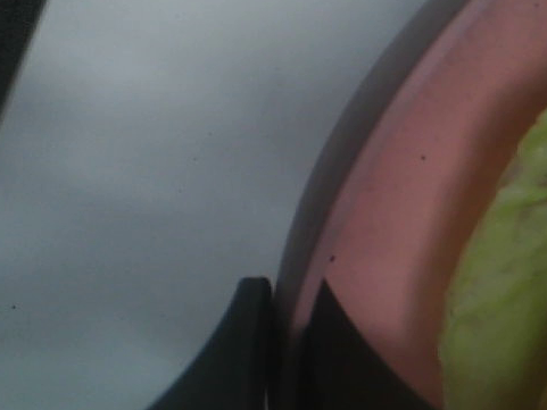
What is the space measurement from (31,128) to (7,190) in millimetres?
25

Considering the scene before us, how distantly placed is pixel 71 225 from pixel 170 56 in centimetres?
7.7

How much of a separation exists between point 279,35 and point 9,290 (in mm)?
146

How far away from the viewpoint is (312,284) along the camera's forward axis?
97 millimetres

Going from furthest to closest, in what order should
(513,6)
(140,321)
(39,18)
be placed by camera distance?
(140,321) > (39,18) > (513,6)

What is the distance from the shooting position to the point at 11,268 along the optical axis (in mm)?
223

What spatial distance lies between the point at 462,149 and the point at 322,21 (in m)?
0.128

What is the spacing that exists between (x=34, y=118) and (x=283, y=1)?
0.104 metres

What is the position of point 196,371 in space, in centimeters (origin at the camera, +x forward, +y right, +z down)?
(8.2, -1.1, 2.4)

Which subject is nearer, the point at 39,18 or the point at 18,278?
the point at 39,18

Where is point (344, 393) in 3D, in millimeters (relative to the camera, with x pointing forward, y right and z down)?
(76, 9, 25)

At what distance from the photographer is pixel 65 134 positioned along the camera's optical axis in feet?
0.690

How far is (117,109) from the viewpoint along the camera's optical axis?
21.4cm

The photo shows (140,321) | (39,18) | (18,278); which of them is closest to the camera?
(39,18)

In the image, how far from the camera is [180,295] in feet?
0.844

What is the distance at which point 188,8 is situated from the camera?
208 mm

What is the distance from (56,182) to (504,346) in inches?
6.47

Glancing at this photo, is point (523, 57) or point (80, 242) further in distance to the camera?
point (80, 242)

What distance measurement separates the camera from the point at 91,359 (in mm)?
252

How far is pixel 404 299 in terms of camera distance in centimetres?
13.1

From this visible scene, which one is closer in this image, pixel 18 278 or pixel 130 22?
pixel 130 22

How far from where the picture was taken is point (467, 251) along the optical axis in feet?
0.420

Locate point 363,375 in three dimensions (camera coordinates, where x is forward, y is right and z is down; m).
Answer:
(0.081, 0.013, 0.024)
